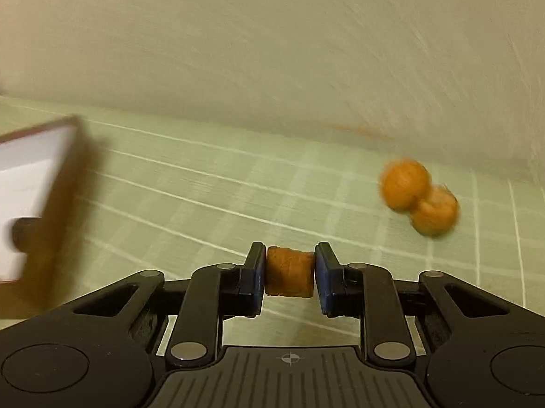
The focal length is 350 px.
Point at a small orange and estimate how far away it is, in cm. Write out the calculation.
Position in the image: (405, 181)
Endpoints: (388, 166), (418, 200)
Size in pixels = sqrt((418 - 388)**2 + (200 - 166)**2) = 45 px
True size ~ 3.3 cm
Distance = focal length * true size / size in pixels = 350 * 3.3 / 45 = 25.7 cm
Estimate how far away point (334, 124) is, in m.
0.34
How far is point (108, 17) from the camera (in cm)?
34.9
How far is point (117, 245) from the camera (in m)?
0.24
